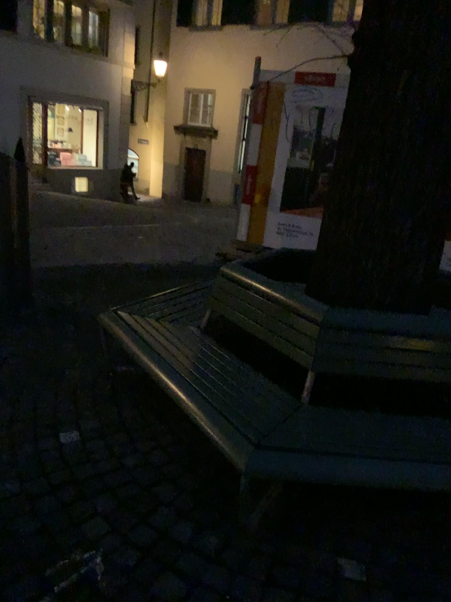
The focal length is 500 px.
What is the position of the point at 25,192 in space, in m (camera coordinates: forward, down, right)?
(3.55, -0.72, -1.41)

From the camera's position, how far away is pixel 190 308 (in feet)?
10.1

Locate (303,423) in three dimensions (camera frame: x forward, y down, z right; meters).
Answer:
(1.84, 0.47, 0.29)

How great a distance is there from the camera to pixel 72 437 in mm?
2215

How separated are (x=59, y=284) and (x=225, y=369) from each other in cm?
262

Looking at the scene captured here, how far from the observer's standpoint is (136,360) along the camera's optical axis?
2.27 m

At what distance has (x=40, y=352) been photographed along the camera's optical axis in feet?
10.0

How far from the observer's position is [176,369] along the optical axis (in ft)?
6.85

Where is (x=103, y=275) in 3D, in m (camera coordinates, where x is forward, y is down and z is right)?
(4.77, -0.18, -1.16)

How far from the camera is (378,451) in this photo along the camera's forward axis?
1.69 metres

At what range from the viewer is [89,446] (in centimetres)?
215

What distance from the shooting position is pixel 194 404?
186 centimetres

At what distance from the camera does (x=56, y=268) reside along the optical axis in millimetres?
4754

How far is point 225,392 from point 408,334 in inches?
30.5
